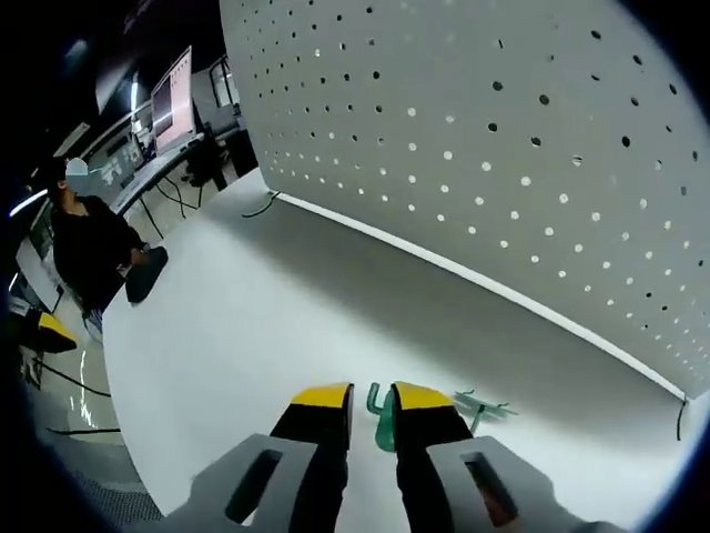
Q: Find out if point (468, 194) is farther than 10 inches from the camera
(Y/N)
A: N
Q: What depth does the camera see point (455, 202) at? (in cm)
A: In this image, the depth of point (455, 202) is roughly 15.3 centimeters.
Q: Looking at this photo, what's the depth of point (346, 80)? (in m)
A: In this image, the depth of point (346, 80) is roughly 0.127 meters.
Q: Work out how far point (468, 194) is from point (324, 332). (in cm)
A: The real-world distance between point (468, 194) and point (324, 332) is approximately 14.4 centimeters.
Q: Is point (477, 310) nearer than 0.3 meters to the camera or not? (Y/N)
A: Y
